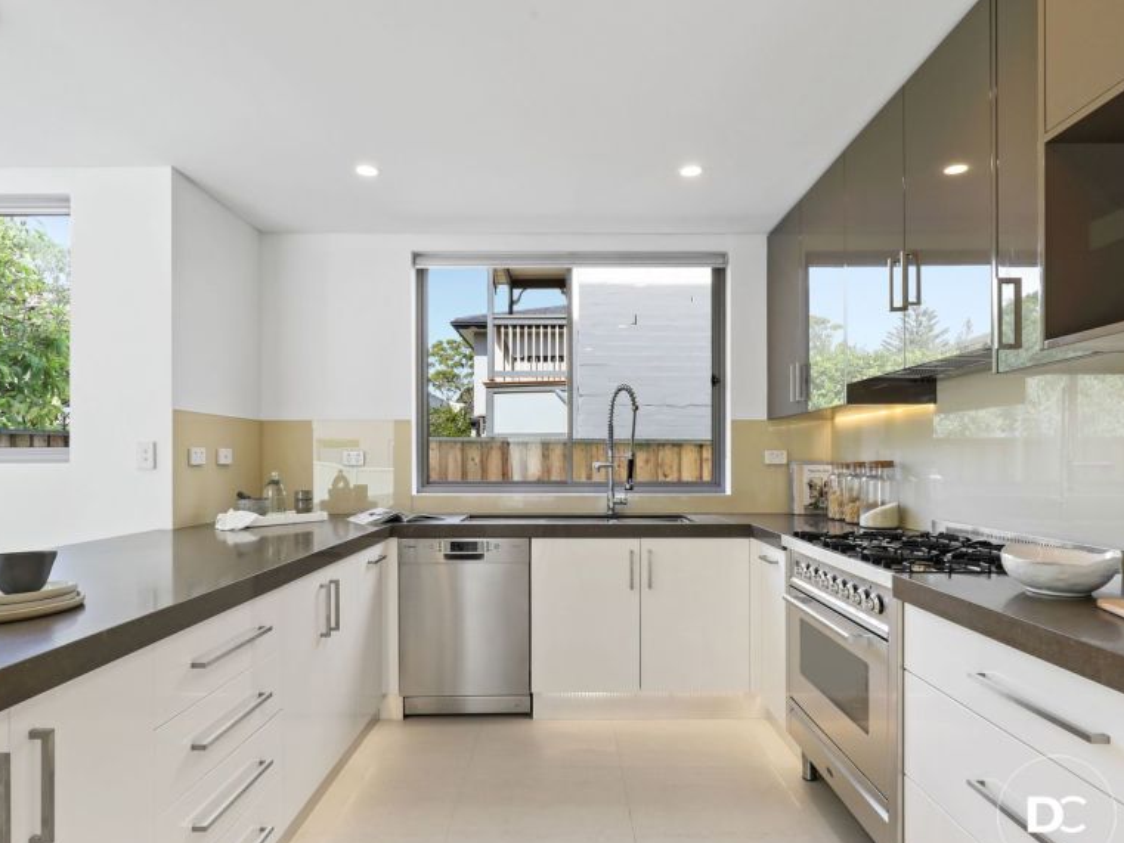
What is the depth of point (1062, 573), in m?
1.348
